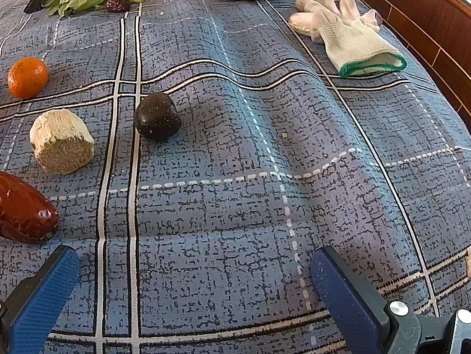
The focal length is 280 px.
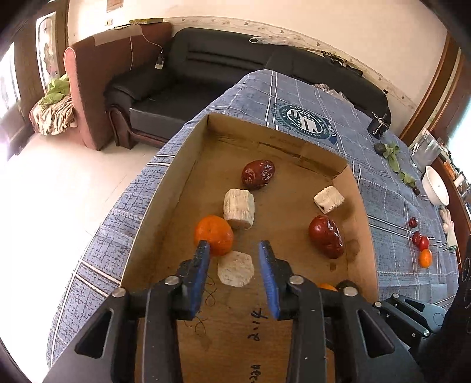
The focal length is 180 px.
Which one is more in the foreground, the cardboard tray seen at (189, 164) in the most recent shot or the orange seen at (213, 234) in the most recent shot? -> The orange.
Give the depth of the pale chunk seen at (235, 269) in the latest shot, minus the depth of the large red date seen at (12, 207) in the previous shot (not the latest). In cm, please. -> 2.3 centimetres.
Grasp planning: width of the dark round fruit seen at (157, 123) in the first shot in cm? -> 2.4 centimetres.
